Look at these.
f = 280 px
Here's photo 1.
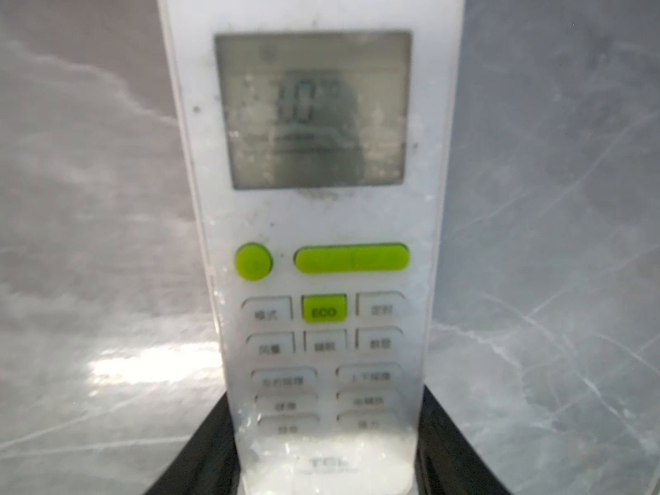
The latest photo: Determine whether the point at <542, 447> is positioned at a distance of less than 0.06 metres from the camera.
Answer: No
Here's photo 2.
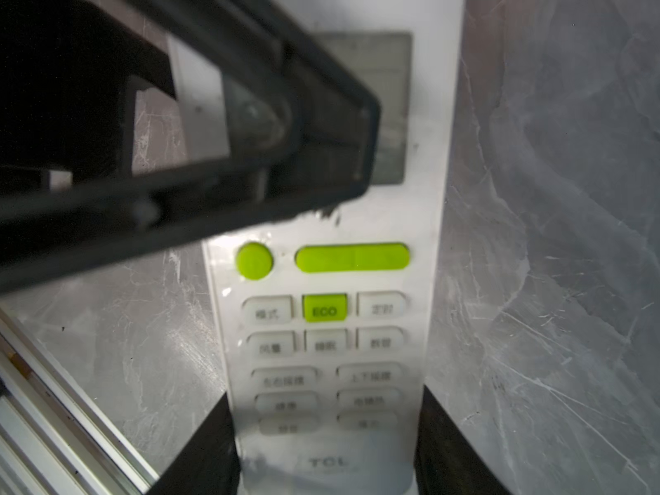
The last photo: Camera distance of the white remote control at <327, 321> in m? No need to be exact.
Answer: 0.07 metres, roughly.
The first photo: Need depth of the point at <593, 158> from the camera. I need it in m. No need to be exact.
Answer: Close to 0.09 metres.
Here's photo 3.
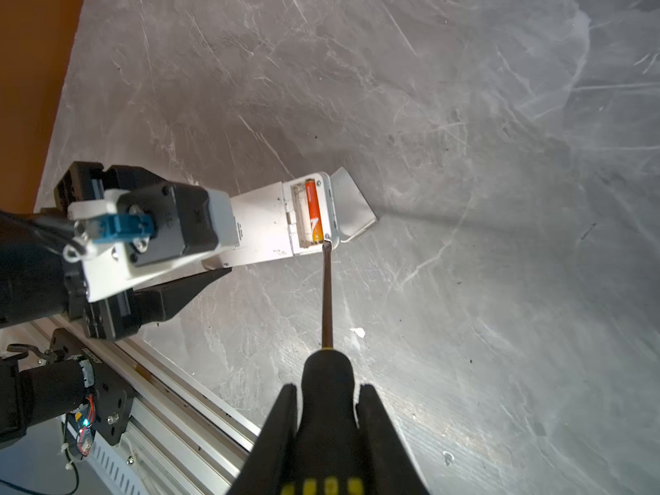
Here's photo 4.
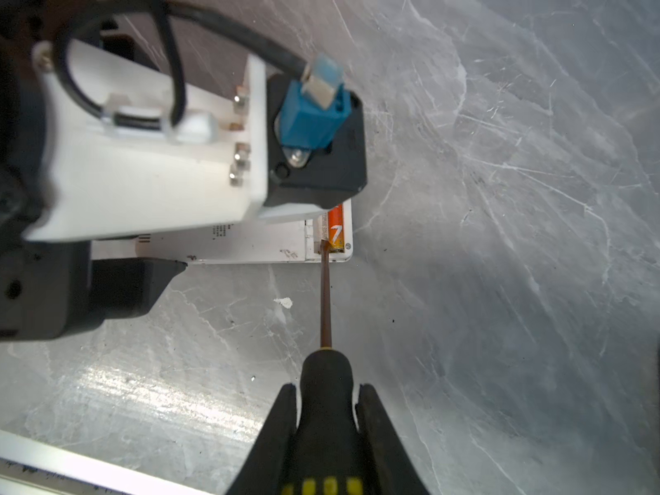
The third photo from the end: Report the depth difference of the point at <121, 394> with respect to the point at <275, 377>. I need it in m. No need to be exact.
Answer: 0.22 metres more distance.
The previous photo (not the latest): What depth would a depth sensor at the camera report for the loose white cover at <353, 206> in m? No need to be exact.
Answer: Close to 0.25 metres.
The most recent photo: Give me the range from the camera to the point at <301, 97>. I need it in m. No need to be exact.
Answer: I'd estimate 0.06 metres.
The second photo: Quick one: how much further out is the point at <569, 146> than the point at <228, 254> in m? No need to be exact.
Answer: Just about 0.20 metres.
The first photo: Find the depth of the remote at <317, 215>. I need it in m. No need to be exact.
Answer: It's about 0.06 metres away.
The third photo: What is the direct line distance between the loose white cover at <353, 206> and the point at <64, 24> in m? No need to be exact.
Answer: About 0.64 metres, straight-line.
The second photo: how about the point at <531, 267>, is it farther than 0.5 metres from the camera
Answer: No
